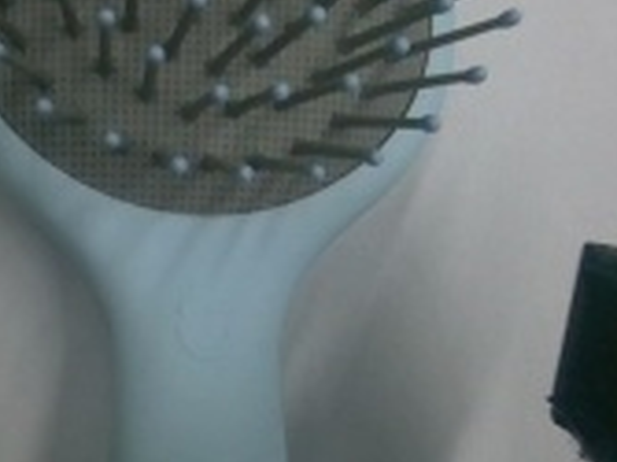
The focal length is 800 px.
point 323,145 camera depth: 10 centimetres
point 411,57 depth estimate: 10 centimetres
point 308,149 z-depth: 10 centimetres
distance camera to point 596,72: 14 centimetres
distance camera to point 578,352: 9 centimetres
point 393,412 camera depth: 12 centimetres
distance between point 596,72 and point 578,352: 6 centimetres
